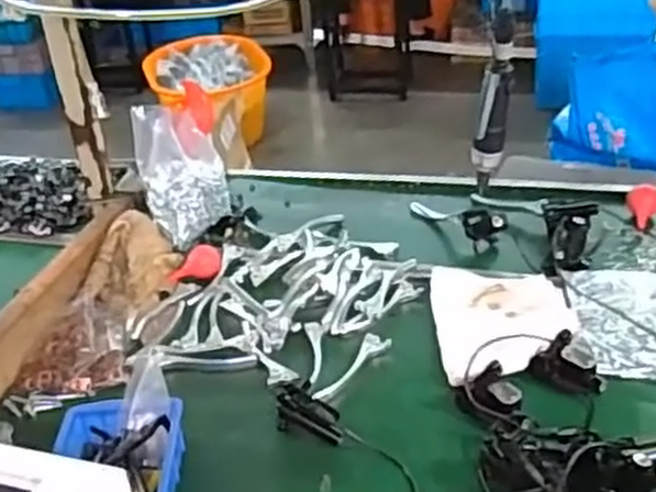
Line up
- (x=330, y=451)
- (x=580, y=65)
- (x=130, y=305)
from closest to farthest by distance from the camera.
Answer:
1. (x=330, y=451)
2. (x=130, y=305)
3. (x=580, y=65)

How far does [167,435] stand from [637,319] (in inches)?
22.78

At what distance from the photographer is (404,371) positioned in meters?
1.059

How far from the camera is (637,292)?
1.083 metres

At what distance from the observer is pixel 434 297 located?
1.142 meters

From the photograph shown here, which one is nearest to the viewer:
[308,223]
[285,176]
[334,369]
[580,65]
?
[334,369]

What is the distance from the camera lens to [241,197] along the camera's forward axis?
1.439 m

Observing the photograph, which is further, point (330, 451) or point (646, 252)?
point (646, 252)

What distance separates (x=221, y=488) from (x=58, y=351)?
311mm

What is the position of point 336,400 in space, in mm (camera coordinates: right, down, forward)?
(11, 191, 1038)

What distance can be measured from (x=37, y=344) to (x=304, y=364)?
0.349 metres

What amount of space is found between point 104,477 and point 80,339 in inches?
20.04

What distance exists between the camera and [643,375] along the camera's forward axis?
3.237 ft

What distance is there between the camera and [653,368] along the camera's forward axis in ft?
3.242

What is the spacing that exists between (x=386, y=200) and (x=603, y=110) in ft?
2.051

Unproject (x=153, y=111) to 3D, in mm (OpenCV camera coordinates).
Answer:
(-272, -210, 1298)

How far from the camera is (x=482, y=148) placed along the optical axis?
1.117m

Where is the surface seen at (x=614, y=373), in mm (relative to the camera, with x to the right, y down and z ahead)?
(335, 150, 990)

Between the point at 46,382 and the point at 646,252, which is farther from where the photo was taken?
the point at 646,252

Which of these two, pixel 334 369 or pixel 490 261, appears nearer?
pixel 334 369

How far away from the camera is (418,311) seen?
1.138 m

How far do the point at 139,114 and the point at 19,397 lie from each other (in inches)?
18.90

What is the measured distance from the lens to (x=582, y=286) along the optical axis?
3.643ft
